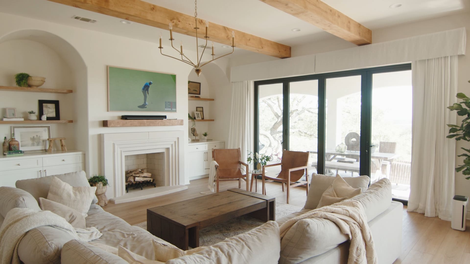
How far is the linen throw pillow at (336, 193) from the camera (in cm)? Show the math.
Edge pixels: (316, 207), (361, 190)
Physical span: about 42.4 cm
Span in the image = sqrt((361 - 316)^2 + (207 - 190)^2) = 48 px
Focal length: about 300 px
Distance = focal length * physical span / span in the image = 300 * 42.4 / 48 = 265.0 cm
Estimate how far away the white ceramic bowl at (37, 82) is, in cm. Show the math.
Edge pixels: (27, 80), (45, 82)
Physical span: about 26.5 cm
Span in the image = sqrt((45 - 27)^2 + (82 - 80)^2) = 18 px
Distance = focal length * physical span / span in the image = 300 * 26.5 / 18 = 441.7 cm
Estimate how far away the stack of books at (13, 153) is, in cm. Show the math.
Edge pixels: (3, 153), (23, 153)
Physical span: about 28.9 cm
Span in the image = 23 - 3 = 20 px
Distance = focal length * physical span / span in the image = 300 * 28.9 / 20 = 433.5 cm
